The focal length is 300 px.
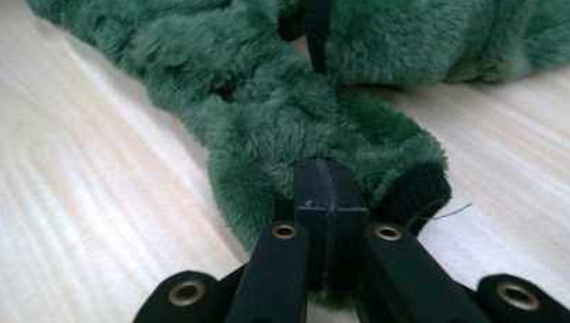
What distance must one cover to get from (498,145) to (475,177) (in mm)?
18

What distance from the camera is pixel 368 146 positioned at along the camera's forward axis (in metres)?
0.098

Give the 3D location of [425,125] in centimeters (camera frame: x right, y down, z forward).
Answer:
(5.9, -1.5, 12.5)

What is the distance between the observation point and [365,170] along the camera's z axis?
0.092m

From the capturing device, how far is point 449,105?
128mm

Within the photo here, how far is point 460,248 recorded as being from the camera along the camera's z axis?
0.345 feet

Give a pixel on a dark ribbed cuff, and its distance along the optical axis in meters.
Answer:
[414,195], 0.082 meters

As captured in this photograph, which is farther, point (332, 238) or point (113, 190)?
point (113, 190)

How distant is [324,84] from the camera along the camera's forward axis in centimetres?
10.8

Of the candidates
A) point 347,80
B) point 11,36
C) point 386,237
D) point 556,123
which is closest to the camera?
point 386,237

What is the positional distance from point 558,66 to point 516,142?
46mm

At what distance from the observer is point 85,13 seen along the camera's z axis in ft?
0.438

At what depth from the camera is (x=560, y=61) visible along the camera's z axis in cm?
13.0

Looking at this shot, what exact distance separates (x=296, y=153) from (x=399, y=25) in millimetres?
59

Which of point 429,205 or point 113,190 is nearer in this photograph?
point 429,205

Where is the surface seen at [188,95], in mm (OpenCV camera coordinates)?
(-36, -25, 112)

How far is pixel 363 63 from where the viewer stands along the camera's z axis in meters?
0.098

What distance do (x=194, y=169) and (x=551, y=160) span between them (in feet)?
0.461
